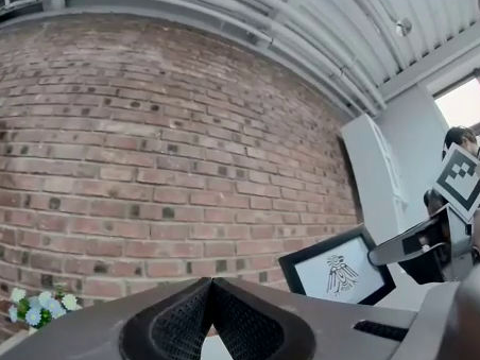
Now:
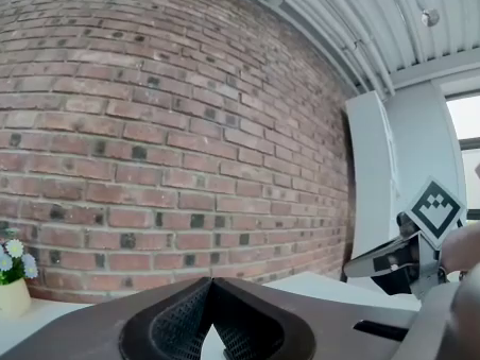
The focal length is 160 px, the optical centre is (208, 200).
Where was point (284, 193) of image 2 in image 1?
[294, 230]
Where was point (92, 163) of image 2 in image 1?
[129, 224]
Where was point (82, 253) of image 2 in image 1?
hidden
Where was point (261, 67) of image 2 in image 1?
[260, 117]
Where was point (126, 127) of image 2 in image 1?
[155, 192]
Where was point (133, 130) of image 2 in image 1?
[161, 194]
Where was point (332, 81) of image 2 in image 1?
[325, 110]
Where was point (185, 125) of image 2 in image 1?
[203, 185]
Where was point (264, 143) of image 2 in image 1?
[271, 188]
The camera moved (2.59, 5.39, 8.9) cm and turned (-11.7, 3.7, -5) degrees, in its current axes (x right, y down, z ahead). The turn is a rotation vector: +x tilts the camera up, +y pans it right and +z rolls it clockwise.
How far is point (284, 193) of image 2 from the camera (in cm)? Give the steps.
Match in image 1: (294, 230)
Lens distortion: too large to triangulate
Estimated depth ≈ 62.8 cm
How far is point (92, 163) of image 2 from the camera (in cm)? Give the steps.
Match in image 1: (129, 224)
Lens distortion: too large to triangulate
Estimated depth ≈ 34.9 cm
